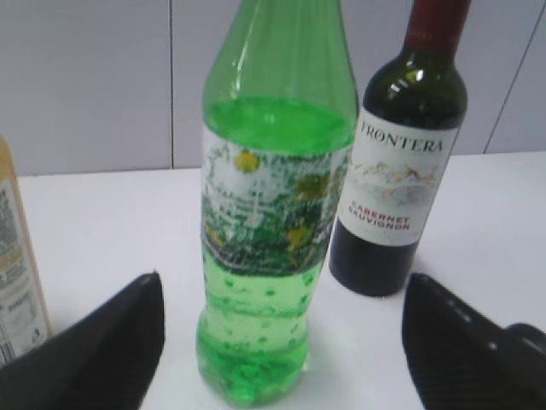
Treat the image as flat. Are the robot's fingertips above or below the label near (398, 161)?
below
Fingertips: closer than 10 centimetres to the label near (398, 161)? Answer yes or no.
no
